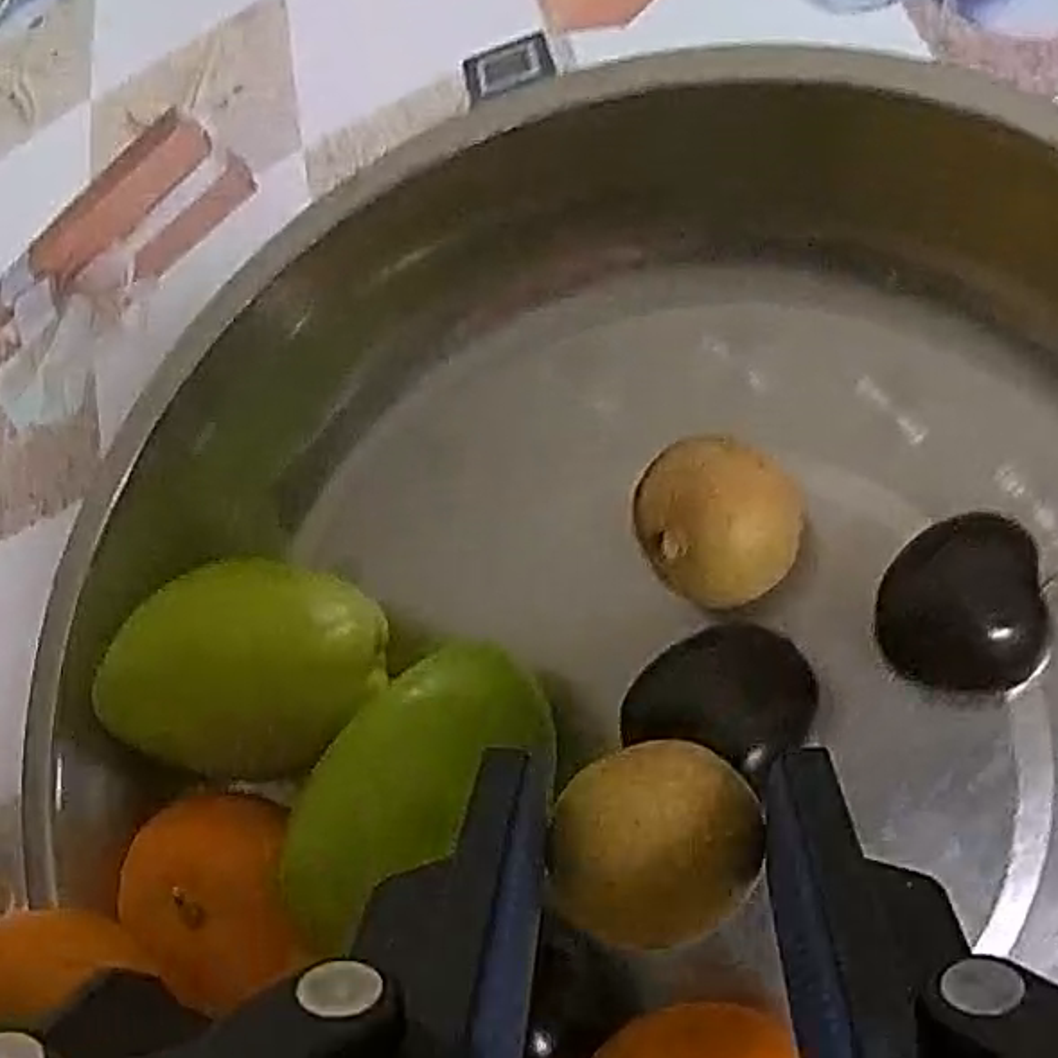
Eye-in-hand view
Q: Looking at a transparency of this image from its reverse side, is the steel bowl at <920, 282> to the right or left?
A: Left
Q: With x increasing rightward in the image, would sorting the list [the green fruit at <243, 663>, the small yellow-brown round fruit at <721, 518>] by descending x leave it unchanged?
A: No
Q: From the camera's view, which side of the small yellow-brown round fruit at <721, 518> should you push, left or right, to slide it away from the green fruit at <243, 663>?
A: Left
